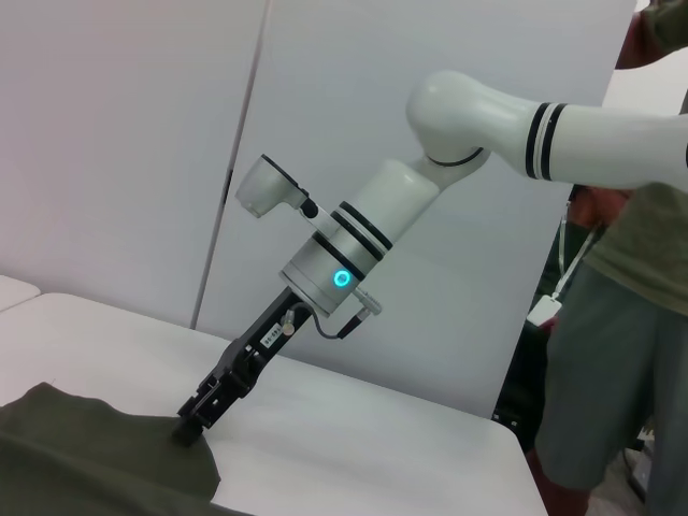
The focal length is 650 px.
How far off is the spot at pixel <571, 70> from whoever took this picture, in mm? 729 millimeters.
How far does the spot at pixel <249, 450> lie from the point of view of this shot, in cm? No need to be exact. 57 centimeters.
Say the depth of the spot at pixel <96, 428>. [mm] 536 millimeters.
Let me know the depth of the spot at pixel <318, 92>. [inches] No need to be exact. 30 inches.
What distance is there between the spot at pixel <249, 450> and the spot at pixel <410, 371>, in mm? 293 millimeters.
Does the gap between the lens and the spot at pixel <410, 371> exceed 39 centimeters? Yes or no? Yes.
